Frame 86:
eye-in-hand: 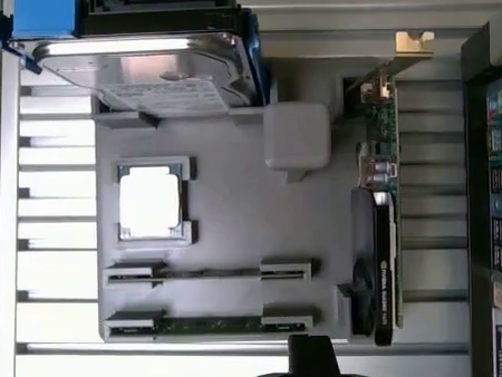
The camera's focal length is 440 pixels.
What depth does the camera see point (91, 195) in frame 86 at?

It's 346 millimetres away.

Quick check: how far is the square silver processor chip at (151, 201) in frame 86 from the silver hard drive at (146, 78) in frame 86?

Best guess: 115 millimetres.

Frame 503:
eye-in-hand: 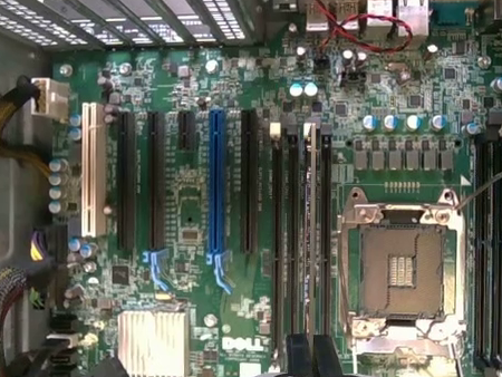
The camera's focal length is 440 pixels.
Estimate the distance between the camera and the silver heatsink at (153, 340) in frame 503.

About 287 millimetres.

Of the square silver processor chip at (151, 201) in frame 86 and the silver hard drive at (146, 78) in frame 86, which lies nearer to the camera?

The silver hard drive is closer to the camera.

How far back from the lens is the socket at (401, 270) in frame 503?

Around 270 millimetres.

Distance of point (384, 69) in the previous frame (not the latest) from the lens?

Around 232 millimetres.

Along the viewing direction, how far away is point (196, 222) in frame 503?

About 291 millimetres from the camera.

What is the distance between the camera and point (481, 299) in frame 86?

Roughly 303 millimetres from the viewpoint.

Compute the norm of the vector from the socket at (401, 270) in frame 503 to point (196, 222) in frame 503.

Roughly 134 millimetres in a straight line.

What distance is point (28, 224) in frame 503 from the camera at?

The depth is 291 millimetres.

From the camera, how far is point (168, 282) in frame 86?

331 millimetres from the camera.

